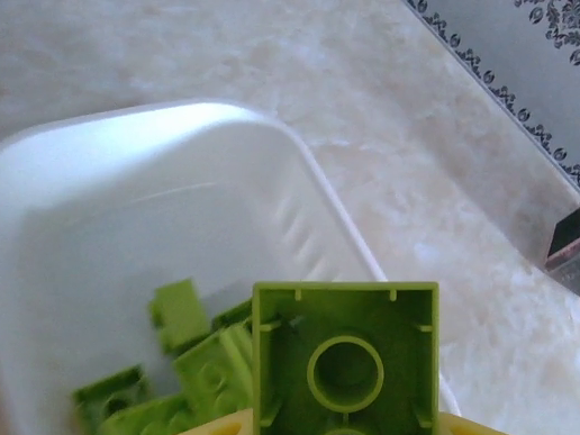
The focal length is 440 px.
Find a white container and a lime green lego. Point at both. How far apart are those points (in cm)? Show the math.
White container: at (116, 205), depth ≈ 25.8 cm
Lime green lego: at (345, 360), depth ≈ 8.5 cm
Difference across the image ≈ 14.5 cm
Depth difference = 25.8 − 8.5 = 17.3 cm
Distance = √(difference across the image² + depth difference²) = √(14.5² + 17.3²) = 22.6 cm
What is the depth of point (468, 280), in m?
0.327
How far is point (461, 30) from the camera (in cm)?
49.9
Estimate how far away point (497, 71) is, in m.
0.489
